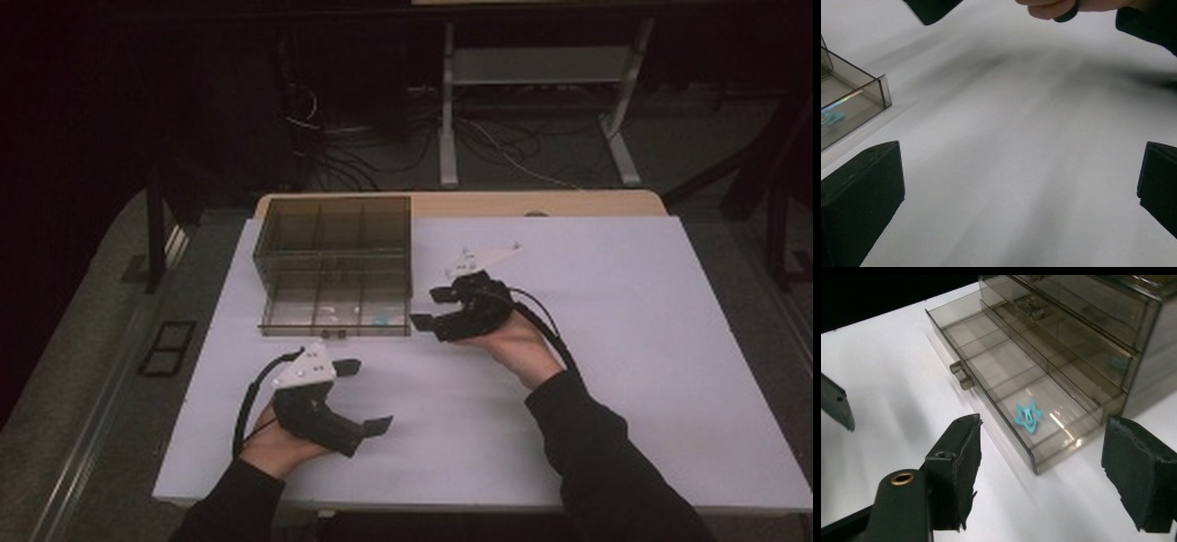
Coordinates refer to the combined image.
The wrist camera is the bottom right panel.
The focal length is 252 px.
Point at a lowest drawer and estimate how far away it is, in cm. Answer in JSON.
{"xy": [1027, 397], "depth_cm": 22.8}
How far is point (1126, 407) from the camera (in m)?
0.18
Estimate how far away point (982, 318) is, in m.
0.32
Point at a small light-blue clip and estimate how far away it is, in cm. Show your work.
Pixel: (1027, 416)
Edge pixels: (1017, 410), (1040, 420)
Apparent size = sqrt((1040 - 1017)^2 + (420 - 410)^2) = 25 px
True size ≈ 2.2 cm
Depth = focal length * true size / apparent size = 252 * 2.2 / 25 = 22.2 cm
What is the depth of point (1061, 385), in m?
0.23
